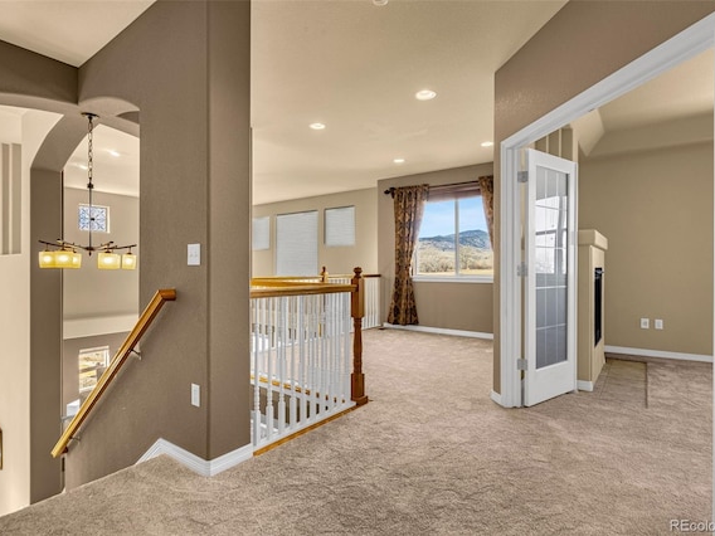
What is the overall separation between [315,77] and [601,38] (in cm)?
203

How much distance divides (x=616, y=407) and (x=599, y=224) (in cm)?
297

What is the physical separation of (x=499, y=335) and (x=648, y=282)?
3.16 m

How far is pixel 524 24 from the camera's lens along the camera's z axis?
266 cm

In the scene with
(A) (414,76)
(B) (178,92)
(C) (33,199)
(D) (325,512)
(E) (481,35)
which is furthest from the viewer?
(C) (33,199)

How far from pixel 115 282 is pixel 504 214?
8.90 meters

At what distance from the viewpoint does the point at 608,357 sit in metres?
4.95

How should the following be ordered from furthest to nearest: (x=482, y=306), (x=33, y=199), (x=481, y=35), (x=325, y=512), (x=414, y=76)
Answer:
(x=482, y=306)
(x=33, y=199)
(x=414, y=76)
(x=481, y=35)
(x=325, y=512)

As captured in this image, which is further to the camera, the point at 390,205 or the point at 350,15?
the point at 390,205

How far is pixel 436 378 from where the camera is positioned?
403 cm

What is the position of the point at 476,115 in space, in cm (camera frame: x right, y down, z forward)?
(124, -160, 422)

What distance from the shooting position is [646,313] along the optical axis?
5.13 metres

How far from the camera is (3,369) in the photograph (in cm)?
490

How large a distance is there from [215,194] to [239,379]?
1.04m

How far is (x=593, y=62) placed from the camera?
223cm

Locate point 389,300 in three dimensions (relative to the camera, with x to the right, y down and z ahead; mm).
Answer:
(570, 575, 7214)

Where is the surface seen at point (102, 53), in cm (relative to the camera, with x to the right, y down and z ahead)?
(-184, -155, 286)

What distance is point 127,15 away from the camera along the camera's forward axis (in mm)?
2532

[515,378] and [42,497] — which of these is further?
[42,497]

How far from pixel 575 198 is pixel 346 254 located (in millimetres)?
5227

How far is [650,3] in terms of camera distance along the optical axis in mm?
1853

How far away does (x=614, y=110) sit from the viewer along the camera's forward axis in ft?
14.1
